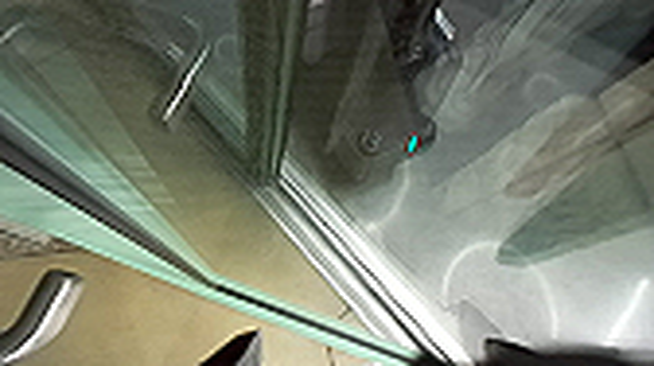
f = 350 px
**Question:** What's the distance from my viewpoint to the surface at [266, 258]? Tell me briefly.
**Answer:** That's 1.067 m.

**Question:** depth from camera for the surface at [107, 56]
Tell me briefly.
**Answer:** The surface at [107, 56] sits about 0.331 m away.

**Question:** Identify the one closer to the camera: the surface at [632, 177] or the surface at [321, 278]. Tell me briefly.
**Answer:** the surface at [632, 177]

